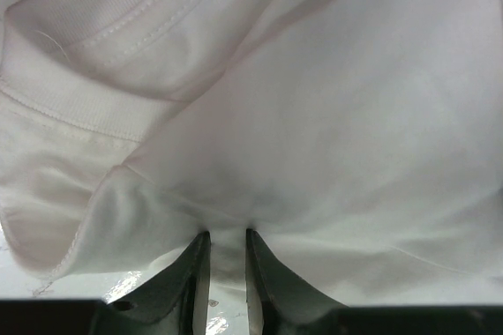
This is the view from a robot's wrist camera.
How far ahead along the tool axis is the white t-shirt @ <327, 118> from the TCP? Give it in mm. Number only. 21
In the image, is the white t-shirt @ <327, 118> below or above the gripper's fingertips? above
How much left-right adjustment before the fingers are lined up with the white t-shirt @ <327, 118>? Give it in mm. 37 right
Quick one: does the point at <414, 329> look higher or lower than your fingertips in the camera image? lower
